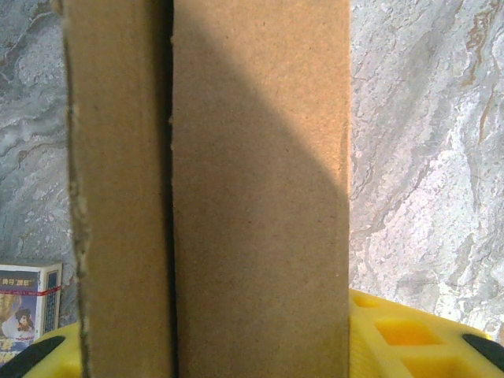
**Question:** To put the small printed carton near (27, 295) dead centre, is aiming the camera a bit more to the left the correct fix?
A. no
B. yes
**Answer:** B. yes

**Question:** Would a gripper nudging the small printed carton near (27, 295) straight to the image's closest side edge push it left or right?
A. right
B. left
**Answer:** B. left

